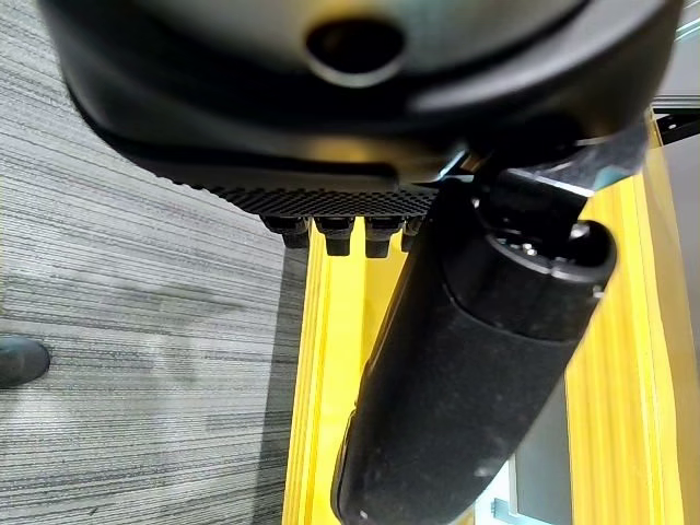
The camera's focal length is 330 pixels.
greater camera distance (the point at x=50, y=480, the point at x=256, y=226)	point at x=256, y=226
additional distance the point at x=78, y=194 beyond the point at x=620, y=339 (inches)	10.1
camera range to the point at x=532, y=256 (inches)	2.3
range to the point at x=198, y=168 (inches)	2.3
